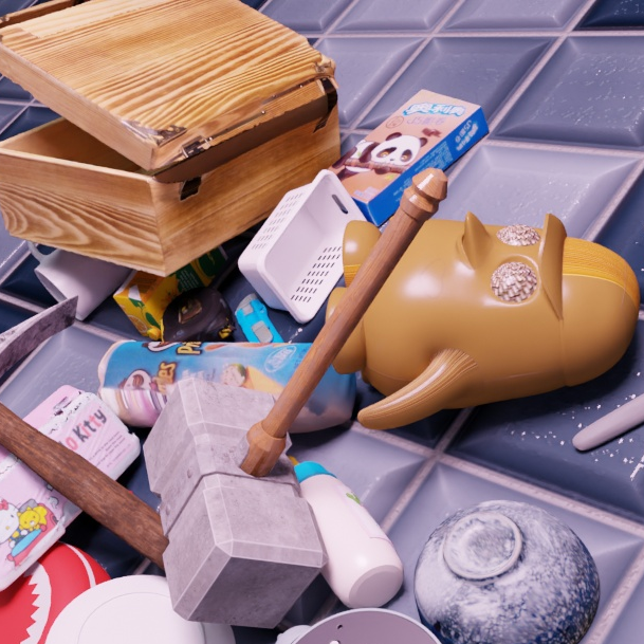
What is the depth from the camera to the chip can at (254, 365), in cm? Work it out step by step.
Opposite edges: (100, 385), (356, 388)
True size across the view ≈ 21.5 cm
Size in pixels = √((356 - 100)² + (388 - 385)²) = 256 px
Focal length ≈ 970 px
Distance = focal length × true size / size in pixels = 970 × 21.5 / 256 = 81.5 cm
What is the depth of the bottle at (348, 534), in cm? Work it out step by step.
Opposite edges: (308, 461), (381, 606)
True size across the view ≈ 11.6 cm
Size in pixels = √((381 - 308)² + (606 - 461)²) = 162 px
Distance = focal length × true size / size in pixels = 970 × 11.6 / 162 = 69.5 cm
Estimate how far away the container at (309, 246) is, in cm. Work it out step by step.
Opposite edges: (346, 191), (265, 304)
True size across the view ≈ 12.8 cm
Size in pixels = √((346 - 265)² + (304 - 191)²) = 139 px
Distance = focal length × true size / size in pixels = 970 × 12.8 / 139 = 89.3 cm
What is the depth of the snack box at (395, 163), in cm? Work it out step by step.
Opposite edges: (359, 206), (478, 105)
True size across the view ≈ 15.3 cm
Size in pixels = √((478 - 359)² + (206 - 105)²) = 156 px
Distance = focal length × true size / size in pixels = 970 × 15.3 / 156 = 95.1 cm
